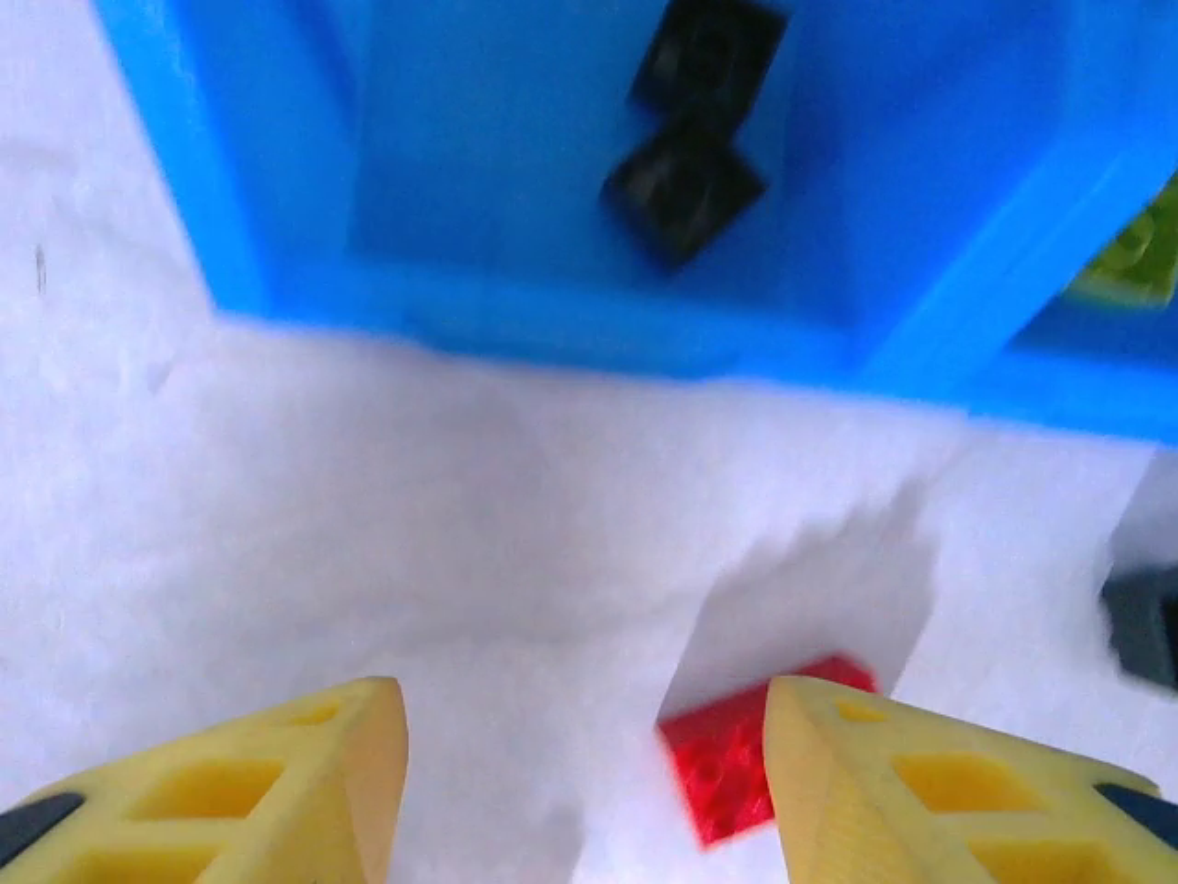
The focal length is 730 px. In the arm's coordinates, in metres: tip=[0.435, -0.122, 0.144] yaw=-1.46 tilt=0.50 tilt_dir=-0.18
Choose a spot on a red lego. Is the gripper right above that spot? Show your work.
Red lego: at (713, 741)
Spot straight below the gripper: (516, 575)
Offset right in the picture ≈ 0.053 m
Offset up in the picture ≈ -0.045 m
Picture right, in the arm's axes = (cos(yaw), sin(yaw)) = (cos(-1.46), sin(-1.46)) = (0.111, -0.994)
Picture up, in the arm's axes = (-sin(yaw), cos(yaw)) = (0.994, 0.111)
Move = offset right × picture right + offset up × picture up = 0.053 × (0.111, -0.994) + (-0.045) × (0.994, 0.111) = (-0.039, -0.058) m
Target = tip + move = (0.435, -0.122) + (-0.039, -0.058) = (0.396, -0.180) m
Distance to move = √((-0.039)² + (-0.058)²) = 0.070 m
Lined up (within 0.02 m)? 0.070 ≥ 0.02, so no
